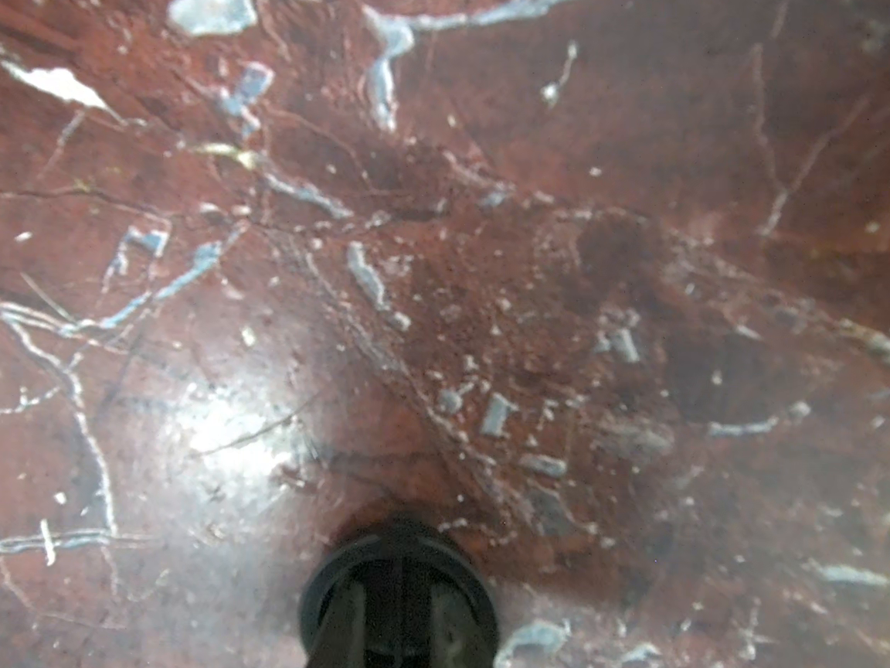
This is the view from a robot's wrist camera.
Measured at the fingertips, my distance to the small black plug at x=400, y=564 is 8 millimetres.
